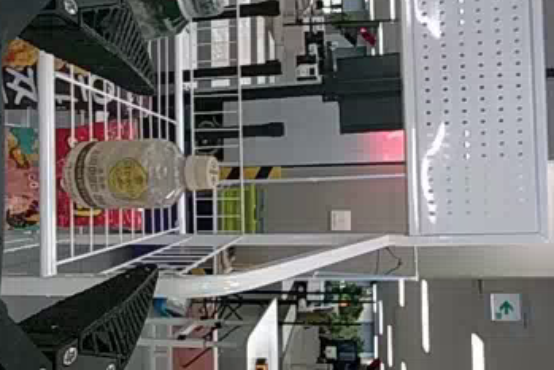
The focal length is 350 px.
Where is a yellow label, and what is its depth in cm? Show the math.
Location: (127, 181)
Edge pixels: (127, 159), (127, 199)
Size in pixels = 199 − 159 = 40 px
Physical size ≈ 3.4 cm
Distance = focal length × physical size ÷ size in pixels = 350 × 3.4 ÷ 40 = 29.8 cm
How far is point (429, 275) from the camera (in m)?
2.10
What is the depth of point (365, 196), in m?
2.13
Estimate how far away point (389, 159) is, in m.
2.16
